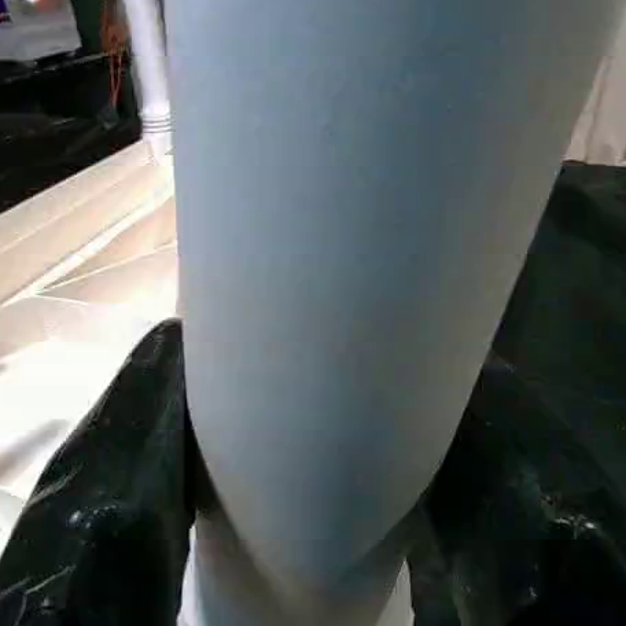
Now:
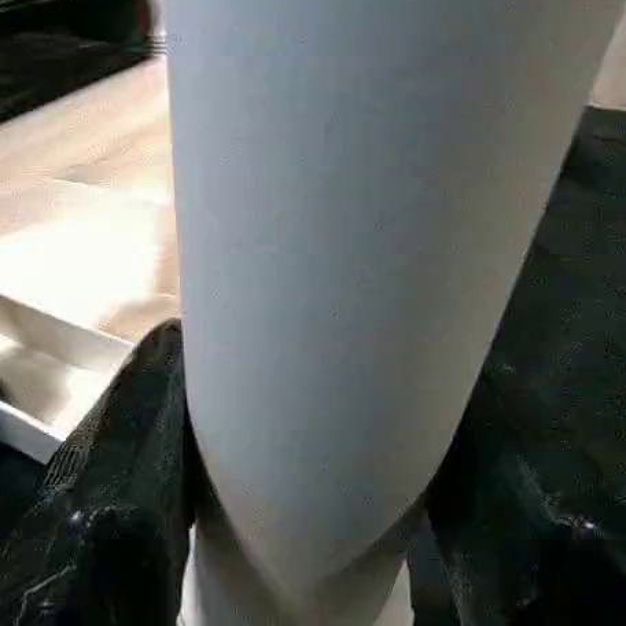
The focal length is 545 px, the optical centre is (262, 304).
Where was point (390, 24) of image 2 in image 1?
out of view
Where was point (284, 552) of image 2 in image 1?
moved
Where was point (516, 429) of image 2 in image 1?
on the gripper
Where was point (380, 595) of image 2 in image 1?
on the gripper
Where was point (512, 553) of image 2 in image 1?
on the gripper
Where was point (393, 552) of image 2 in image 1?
on the gripper
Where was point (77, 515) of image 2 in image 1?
on the gripper
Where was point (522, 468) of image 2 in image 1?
on the gripper
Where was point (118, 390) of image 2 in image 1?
on the gripper
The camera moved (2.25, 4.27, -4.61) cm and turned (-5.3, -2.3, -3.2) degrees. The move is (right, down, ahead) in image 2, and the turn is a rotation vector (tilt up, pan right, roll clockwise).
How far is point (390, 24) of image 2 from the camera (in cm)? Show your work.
In image 1: out of view, so can't triangulate
Depth by eye ≈ 3.9 cm
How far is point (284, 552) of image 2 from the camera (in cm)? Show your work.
In image 1: it moved, so can't triangulate
Depth by eye ≈ 7.4 cm
